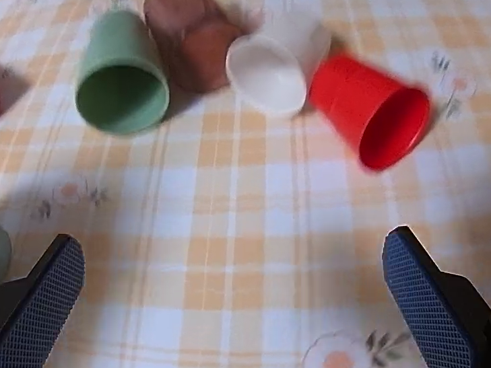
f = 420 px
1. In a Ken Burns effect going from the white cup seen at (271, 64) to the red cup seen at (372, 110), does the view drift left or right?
right
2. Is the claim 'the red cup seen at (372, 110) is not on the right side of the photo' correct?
no
